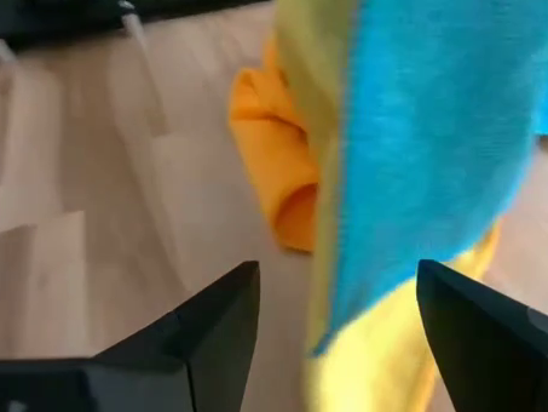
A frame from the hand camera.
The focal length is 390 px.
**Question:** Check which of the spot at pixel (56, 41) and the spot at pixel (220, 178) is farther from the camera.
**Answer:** The spot at pixel (56, 41).

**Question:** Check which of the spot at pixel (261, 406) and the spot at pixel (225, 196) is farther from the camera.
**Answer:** The spot at pixel (225, 196).

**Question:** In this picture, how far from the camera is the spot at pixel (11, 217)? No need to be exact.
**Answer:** 217 millimeters.

